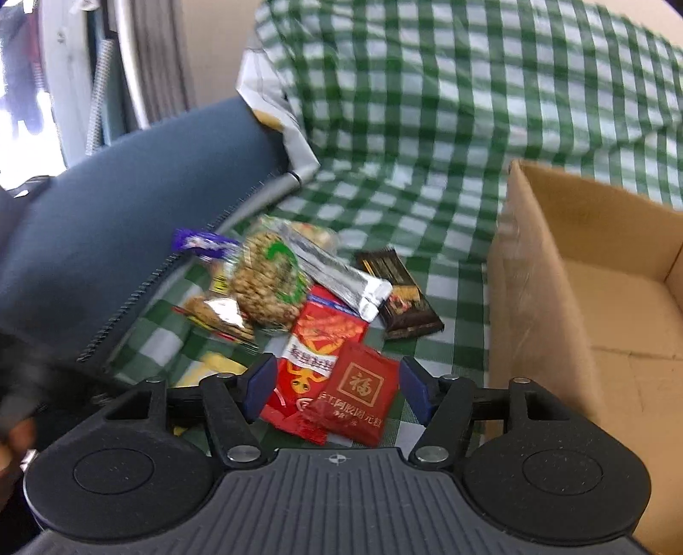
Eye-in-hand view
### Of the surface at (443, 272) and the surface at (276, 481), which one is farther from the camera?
the surface at (443, 272)

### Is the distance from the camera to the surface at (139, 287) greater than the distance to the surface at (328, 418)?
yep

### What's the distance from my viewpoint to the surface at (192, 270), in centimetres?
31.3cm

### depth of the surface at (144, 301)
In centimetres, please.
29.1cm

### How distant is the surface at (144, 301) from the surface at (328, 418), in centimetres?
22.7cm

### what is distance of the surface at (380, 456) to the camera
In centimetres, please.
5.7cm

